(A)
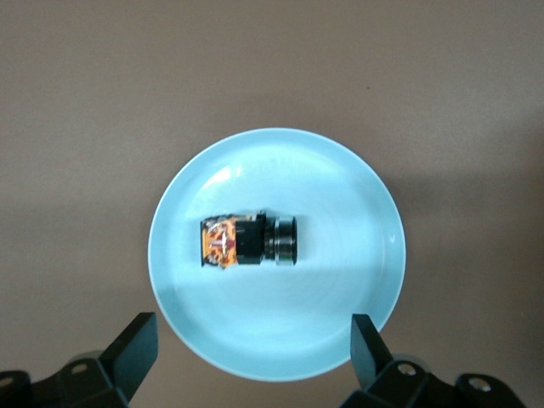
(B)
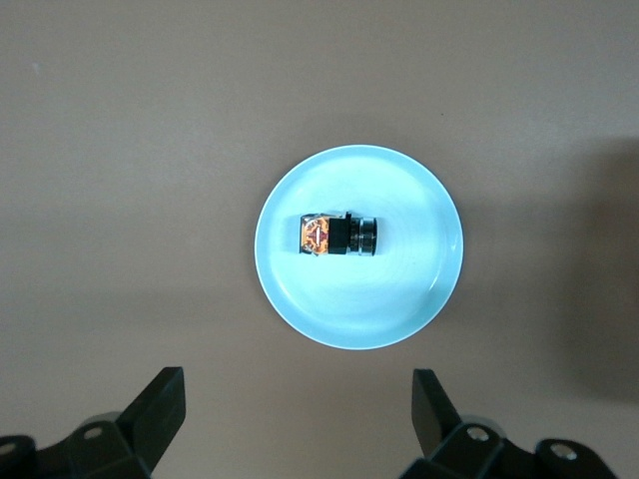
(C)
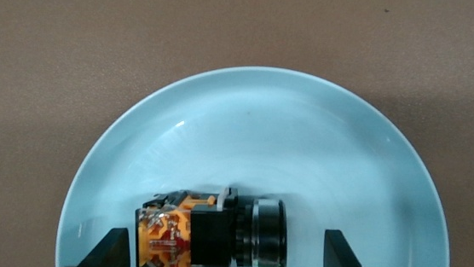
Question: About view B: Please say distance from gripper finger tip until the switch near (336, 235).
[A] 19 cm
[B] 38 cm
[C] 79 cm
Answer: [A] 19 cm

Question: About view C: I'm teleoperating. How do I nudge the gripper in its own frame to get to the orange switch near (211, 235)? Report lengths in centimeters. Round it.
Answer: left 1 cm; up 1 cm; back 2 cm

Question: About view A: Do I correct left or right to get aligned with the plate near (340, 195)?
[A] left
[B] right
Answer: [B] right

